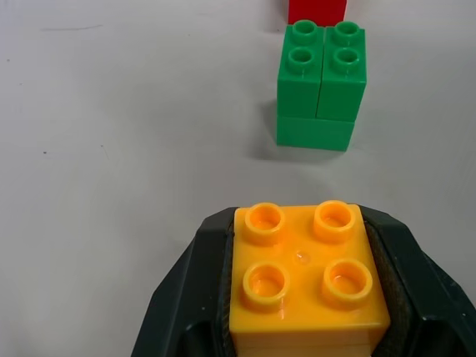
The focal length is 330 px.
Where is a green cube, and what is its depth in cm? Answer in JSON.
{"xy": [301, 62], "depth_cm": 11.8}
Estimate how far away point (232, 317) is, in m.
0.07
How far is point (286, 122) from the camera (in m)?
0.14
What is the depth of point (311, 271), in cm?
7.2
